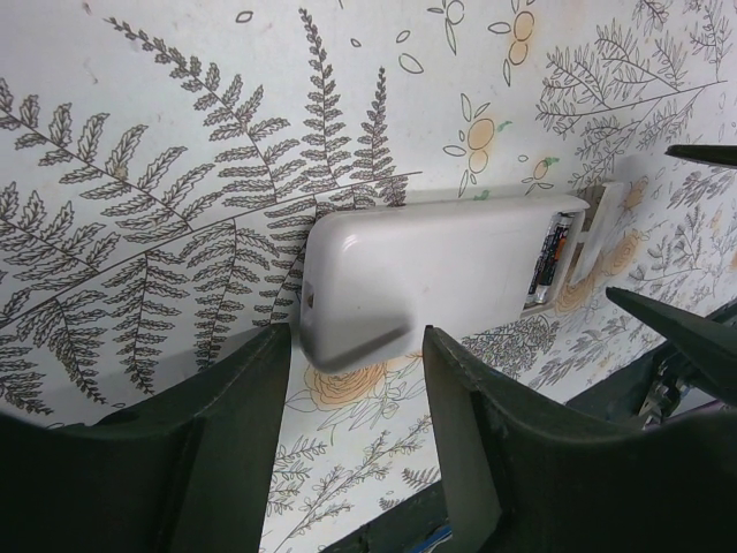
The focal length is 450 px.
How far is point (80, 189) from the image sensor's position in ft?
0.332

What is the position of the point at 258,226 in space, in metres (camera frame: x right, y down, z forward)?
(-0.029, -0.016, 0.129)

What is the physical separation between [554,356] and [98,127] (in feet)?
0.854

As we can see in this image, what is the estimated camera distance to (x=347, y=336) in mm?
142

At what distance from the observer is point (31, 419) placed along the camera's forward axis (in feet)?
0.386

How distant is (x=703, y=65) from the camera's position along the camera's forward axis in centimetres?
22.1

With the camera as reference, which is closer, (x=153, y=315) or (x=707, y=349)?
(x=153, y=315)

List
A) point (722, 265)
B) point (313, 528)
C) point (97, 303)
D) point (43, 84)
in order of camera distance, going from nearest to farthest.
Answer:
point (43, 84), point (97, 303), point (313, 528), point (722, 265)

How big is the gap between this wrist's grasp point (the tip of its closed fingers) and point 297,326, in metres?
0.020

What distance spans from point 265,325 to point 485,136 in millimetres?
102

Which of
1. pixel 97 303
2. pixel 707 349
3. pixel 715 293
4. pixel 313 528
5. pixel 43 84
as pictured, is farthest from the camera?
pixel 715 293

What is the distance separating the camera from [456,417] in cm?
9.8

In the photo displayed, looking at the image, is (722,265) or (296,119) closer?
(296,119)

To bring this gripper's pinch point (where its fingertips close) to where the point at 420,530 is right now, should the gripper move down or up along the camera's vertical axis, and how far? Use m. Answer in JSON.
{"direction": "down", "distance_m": 0.140}

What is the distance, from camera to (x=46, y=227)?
0.101 metres

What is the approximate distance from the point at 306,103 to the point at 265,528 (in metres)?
0.171

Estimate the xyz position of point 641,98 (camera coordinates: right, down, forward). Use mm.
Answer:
(130, -84, 205)

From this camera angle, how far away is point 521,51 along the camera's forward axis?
0.154 m

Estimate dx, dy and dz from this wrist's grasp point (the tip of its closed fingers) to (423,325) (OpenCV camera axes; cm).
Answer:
(2.4, -0.2, 1.0)

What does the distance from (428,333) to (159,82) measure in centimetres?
9.8

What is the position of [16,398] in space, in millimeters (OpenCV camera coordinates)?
(-87, 30, 113)

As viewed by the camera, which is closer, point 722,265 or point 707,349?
point 707,349

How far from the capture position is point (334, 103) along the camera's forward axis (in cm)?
12.5

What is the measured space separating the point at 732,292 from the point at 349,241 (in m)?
0.473

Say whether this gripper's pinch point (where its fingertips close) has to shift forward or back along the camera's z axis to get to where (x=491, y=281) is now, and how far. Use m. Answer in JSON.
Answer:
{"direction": "forward", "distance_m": 0.022}

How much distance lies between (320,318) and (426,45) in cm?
8.7

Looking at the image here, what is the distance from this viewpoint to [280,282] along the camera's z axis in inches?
5.58
